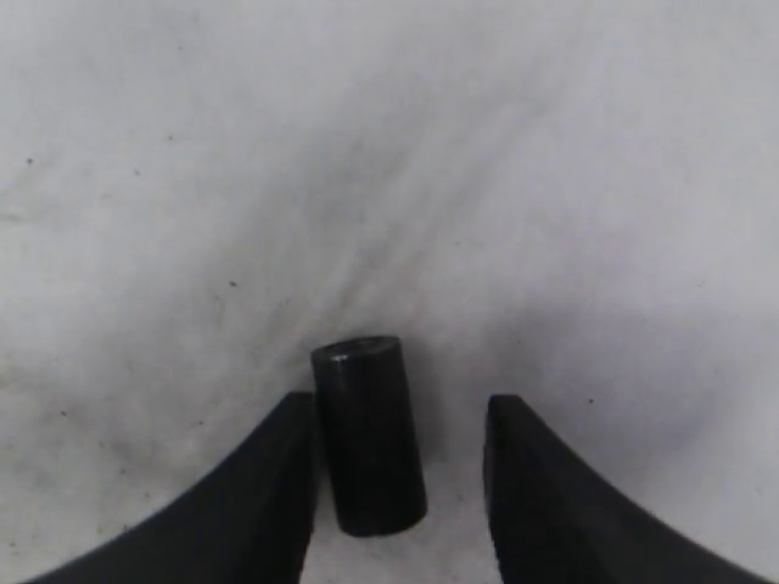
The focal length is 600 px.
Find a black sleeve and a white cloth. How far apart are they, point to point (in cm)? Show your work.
Black sleeve: at (368, 431), depth: about 11.2 cm
White cloth: at (366, 146), depth: about 12.6 cm
Offset across the image: about 5.6 cm
Depth offset = 12.6 - 11.2 = 1.4 cm
Straight-line distance = sqrt(offset across the image^2 + depth offset^2) = sqrt(5.6^2 + 1.4^2) = 5.8 cm
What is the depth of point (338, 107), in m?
0.12
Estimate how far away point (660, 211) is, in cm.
13.6
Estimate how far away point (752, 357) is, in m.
0.14
